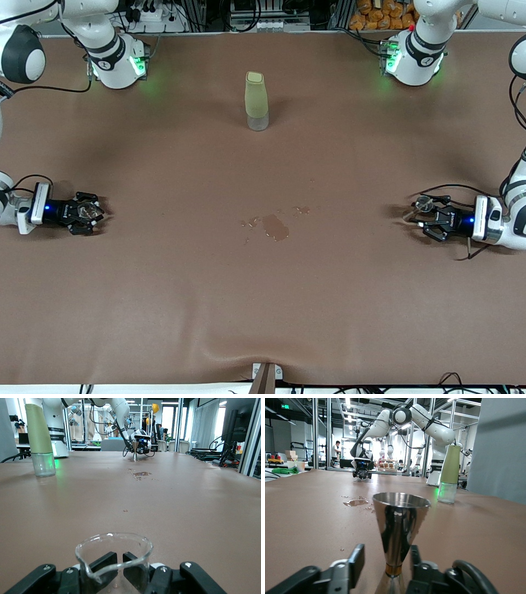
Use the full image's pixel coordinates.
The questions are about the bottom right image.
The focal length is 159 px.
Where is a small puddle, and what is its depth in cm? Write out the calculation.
Location: (356, 502)
Endpoints: (344, 504), (368, 501)
Size in pixels = √((368 − 344)² + (504 − 501)²) = 24 px
Physical size ≈ 8.3 cm
Distance from the camera = focal length × physical size ÷ size in pixels = 159 × 8.3 ÷ 24 = 55.0 cm
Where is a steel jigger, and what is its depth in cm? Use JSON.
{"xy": [400, 516], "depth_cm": 12.6}
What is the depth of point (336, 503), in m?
0.506
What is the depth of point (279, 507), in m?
0.423
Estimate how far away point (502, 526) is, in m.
0.433
